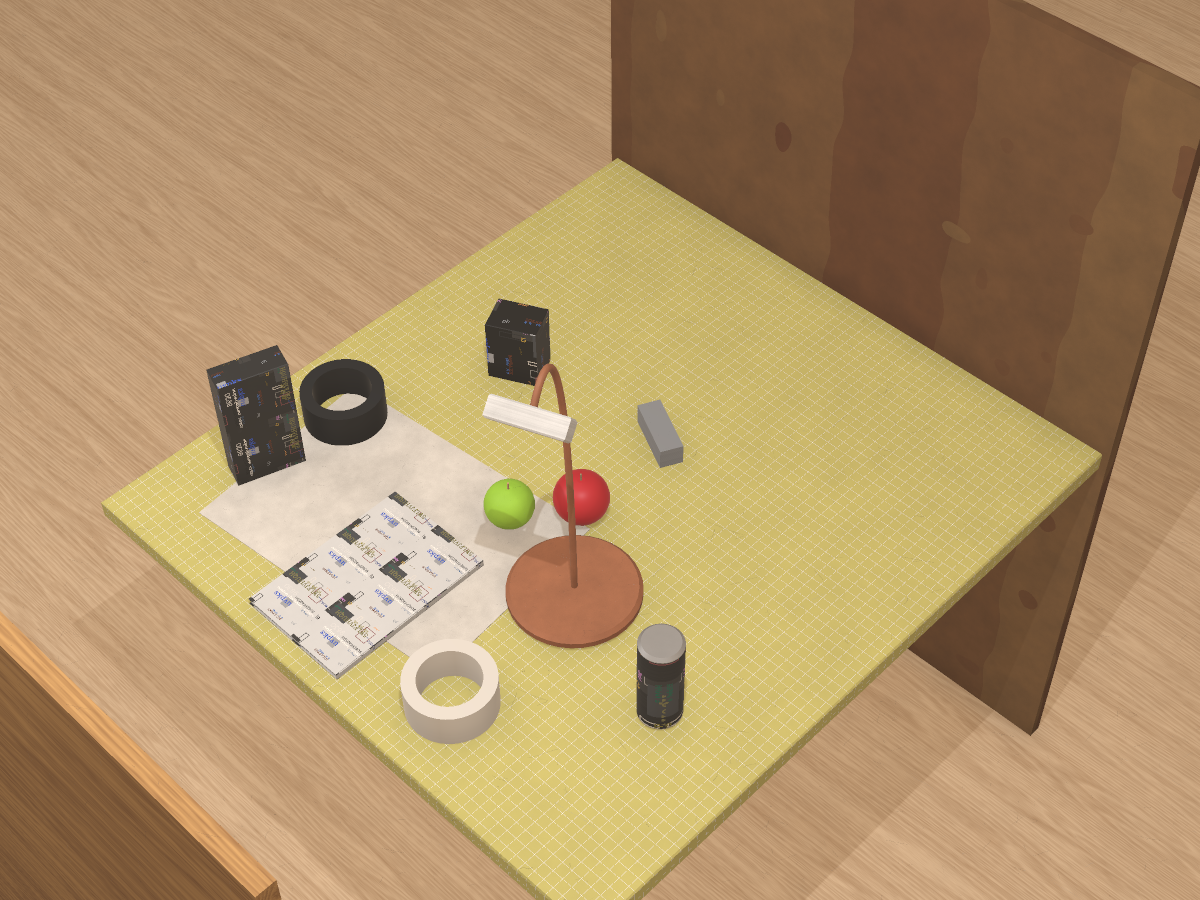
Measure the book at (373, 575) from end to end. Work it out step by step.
Physical size ≈ 23.1 cm
Opposite edges: (292, 639), (438, 525)
Size in the image = √((438 − 292)² + (639 − 525)²) = 185 px
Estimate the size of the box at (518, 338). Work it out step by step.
Physical size ≈ 10.4 cm
Opposite edges: (509, 379), (526, 304)
Size in the image = √((526 − 509)² + (379 − 304)²) = 77 px
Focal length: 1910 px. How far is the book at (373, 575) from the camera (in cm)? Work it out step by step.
Distance from the camera = focal length × physical size / size in the image = 1910 × 23.1 / 185 = 238.5 cm
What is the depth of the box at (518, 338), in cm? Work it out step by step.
Distance from the camera = focal length × physical size / size in the image = 1910 × 10.4 / 77 = 258.0 cm
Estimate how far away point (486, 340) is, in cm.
246.7
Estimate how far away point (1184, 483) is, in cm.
320.8
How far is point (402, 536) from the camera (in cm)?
232.0
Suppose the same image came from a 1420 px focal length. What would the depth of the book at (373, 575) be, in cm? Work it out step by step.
Distance from the camera = focal length × physical size / size in the image = 1420 × 23.1 / 185 = 177.3 cm
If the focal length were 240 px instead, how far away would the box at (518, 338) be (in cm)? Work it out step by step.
Distance from the camera = focal length × physical size / size in the image = 240 × 10.4 / 77 = 32.4 cm
